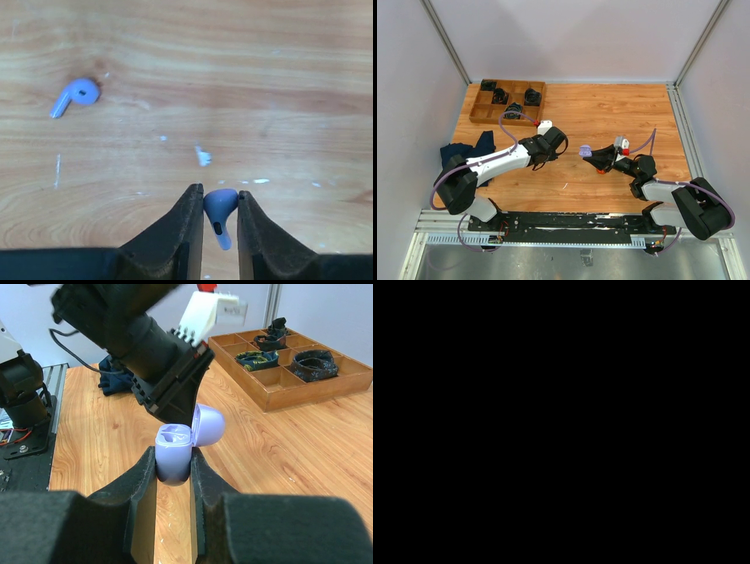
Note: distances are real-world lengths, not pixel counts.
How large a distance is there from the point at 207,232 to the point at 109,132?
9.2cm

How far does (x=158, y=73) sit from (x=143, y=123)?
33 mm

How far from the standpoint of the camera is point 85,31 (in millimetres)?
207

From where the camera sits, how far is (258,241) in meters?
0.085

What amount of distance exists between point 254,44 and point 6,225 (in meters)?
0.199

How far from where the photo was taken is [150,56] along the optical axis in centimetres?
20.7

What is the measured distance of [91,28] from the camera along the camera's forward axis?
8.11 inches

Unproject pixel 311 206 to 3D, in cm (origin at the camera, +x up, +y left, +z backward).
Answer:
(-4.6, -8.6, -21.8)

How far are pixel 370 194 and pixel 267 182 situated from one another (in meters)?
0.074

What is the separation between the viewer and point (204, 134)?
213mm

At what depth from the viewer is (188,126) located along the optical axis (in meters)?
0.213

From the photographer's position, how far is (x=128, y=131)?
21.5 cm

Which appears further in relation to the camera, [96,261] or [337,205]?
[337,205]

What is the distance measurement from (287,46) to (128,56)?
98 mm

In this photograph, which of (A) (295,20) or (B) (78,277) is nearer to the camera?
(B) (78,277)

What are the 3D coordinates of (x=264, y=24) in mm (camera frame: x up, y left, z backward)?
(71, -48, -202)

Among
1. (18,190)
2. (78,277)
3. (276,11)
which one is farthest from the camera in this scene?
(18,190)

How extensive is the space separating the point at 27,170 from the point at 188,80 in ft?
0.388

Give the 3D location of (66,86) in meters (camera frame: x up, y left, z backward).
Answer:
(0.032, 0.072, -0.209)

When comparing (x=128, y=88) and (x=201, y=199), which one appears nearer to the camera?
(x=201, y=199)

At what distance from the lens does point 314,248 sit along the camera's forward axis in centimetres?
22.3

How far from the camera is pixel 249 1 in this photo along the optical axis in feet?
0.656

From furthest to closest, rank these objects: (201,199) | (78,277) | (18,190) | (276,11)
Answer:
(18,190)
(276,11)
(201,199)
(78,277)
